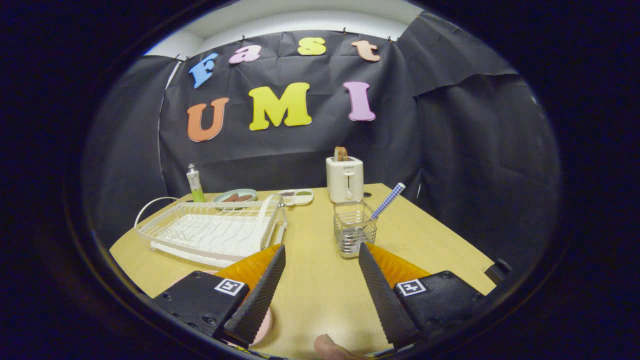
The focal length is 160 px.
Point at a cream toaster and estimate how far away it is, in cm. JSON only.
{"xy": [344, 179], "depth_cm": 53.8}
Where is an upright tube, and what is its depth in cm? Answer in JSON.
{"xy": [194, 183], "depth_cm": 55.6}
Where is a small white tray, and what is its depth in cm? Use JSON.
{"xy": [297, 196], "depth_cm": 65.9}
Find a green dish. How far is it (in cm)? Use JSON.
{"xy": [236, 196], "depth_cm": 68.1}
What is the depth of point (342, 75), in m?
0.758
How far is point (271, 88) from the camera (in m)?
0.744
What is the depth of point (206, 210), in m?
0.542
